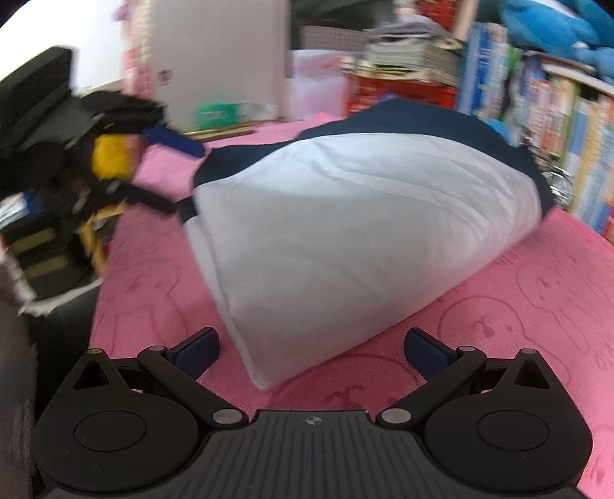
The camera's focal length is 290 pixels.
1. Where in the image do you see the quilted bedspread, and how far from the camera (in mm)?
The camera can't see the quilted bedspread from here.
2. Point to a pink table.
(537, 307)
3. How far into the scene is pixel (181, 330), counting from the camera? A rough figure will do.
162 millimeters
4. How far from the camera would you say pixel (538, 264) is? A rough figure will do.
221 millimeters
